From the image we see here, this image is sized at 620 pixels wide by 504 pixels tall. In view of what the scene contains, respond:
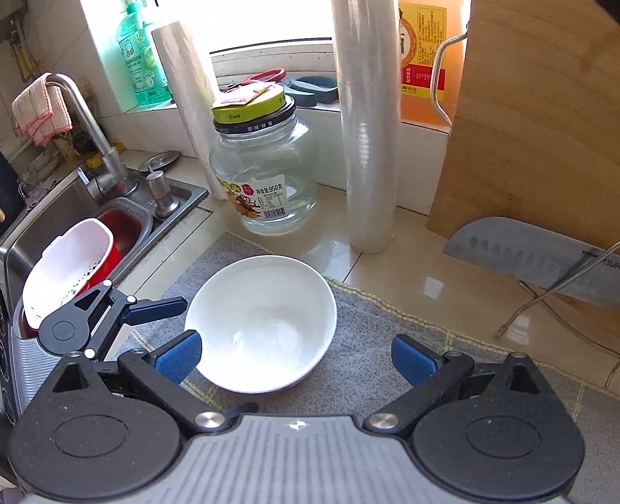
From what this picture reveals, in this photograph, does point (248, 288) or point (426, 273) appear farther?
point (426, 273)

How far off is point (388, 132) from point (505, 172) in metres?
0.093

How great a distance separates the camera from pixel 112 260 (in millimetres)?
345

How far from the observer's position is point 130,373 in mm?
67

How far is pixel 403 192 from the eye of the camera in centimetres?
31.6

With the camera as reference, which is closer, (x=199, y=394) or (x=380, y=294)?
(x=199, y=394)

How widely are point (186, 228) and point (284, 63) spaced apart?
0.976 ft

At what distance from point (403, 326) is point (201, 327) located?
0.533 ft

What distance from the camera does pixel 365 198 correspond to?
25.1 cm

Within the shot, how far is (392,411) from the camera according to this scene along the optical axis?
0.055m

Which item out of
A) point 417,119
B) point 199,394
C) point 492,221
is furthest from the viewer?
point 417,119

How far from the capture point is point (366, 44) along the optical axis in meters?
0.155

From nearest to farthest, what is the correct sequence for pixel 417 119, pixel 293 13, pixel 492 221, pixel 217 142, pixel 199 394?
pixel 492 221 < pixel 199 394 < pixel 417 119 < pixel 217 142 < pixel 293 13

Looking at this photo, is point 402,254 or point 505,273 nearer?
point 505,273

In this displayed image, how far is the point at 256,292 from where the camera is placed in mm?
242

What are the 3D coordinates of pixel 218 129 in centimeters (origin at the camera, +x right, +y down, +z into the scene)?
(-8.6, -11.8, 25.5)

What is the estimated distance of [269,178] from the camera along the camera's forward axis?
27.0 cm

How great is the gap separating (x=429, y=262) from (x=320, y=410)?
6.84 inches

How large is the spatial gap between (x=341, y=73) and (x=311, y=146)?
0.110 metres

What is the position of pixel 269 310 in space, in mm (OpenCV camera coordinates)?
(-34, 50, 248)

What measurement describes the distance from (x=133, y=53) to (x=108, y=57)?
0.269 ft

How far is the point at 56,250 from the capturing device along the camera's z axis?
38.6cm

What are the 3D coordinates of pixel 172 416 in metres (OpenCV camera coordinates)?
(-0.030, 0.036, 0.053)
